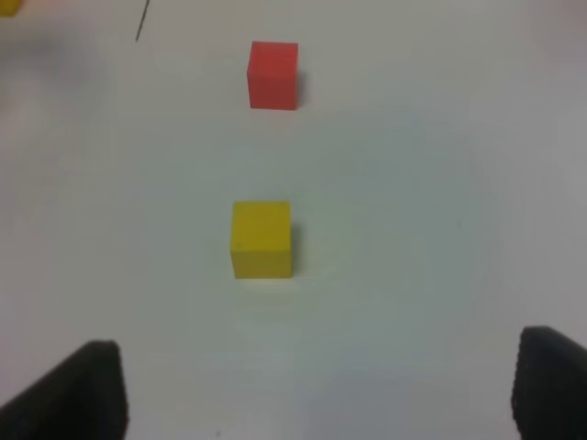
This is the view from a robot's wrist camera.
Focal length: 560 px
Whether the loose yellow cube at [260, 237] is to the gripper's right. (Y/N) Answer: N
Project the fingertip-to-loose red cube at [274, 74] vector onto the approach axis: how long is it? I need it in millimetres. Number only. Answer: 363
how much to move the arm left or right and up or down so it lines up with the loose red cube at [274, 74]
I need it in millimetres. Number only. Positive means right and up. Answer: [-8, +8]
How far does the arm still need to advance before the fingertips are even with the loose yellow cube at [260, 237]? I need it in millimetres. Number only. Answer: 224
